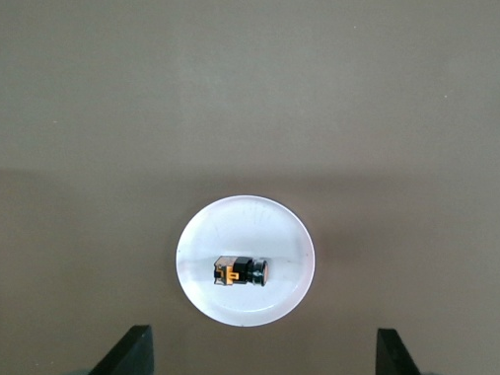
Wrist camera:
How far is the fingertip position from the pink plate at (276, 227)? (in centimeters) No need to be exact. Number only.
36
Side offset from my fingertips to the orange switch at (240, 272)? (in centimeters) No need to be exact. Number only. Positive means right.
-5
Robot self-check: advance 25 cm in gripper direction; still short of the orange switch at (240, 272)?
yes
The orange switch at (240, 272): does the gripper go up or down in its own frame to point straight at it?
down
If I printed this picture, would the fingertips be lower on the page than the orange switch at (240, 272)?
yes
